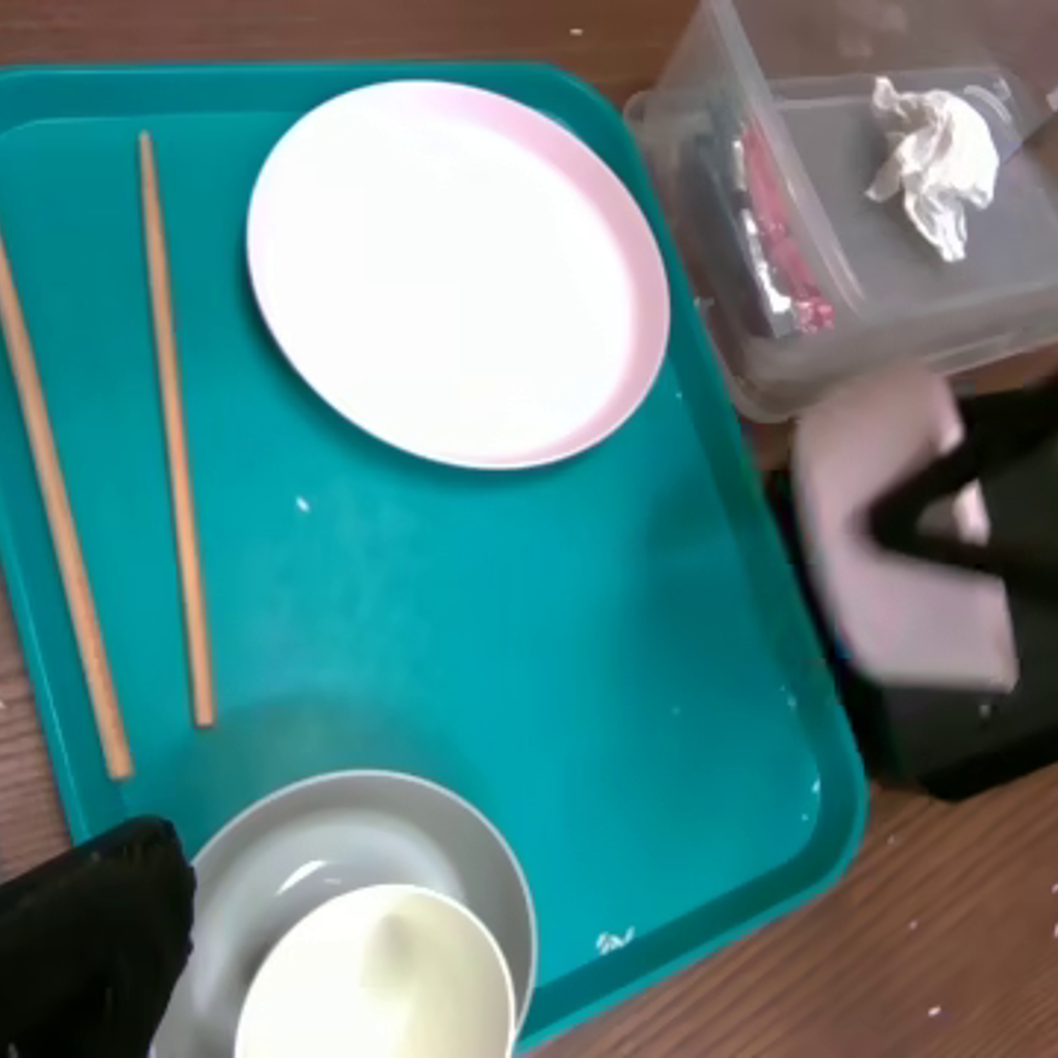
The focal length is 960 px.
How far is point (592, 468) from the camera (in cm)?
43.7
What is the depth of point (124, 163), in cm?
38.3
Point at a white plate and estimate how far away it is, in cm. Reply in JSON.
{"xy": [454, 251], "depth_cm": 43.0}
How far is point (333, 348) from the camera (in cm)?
39.2
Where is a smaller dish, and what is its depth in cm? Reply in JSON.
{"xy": [383, 983], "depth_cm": 26.7}
